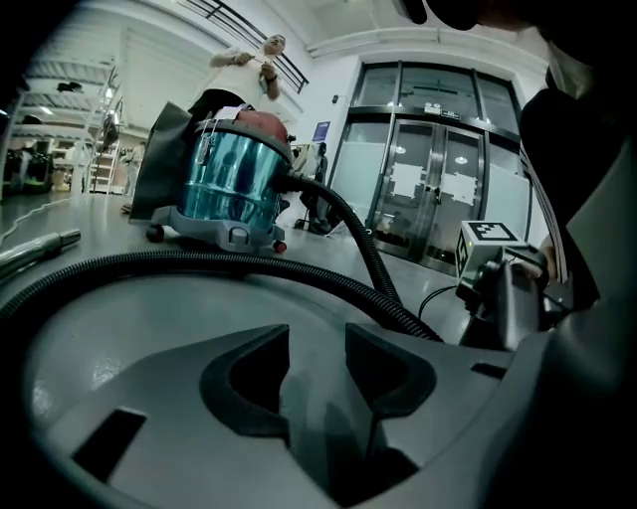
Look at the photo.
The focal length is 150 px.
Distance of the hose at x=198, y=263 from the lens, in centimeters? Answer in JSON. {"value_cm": 23.6}
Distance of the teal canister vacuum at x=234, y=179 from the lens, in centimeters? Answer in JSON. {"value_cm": 30.6}
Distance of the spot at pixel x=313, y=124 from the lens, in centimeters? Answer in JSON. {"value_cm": 251.8}
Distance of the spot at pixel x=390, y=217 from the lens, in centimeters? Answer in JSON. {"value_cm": 226.5}
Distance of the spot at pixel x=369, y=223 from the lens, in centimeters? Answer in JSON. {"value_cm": 241.1}
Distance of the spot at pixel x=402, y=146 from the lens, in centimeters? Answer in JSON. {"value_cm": 205.4}
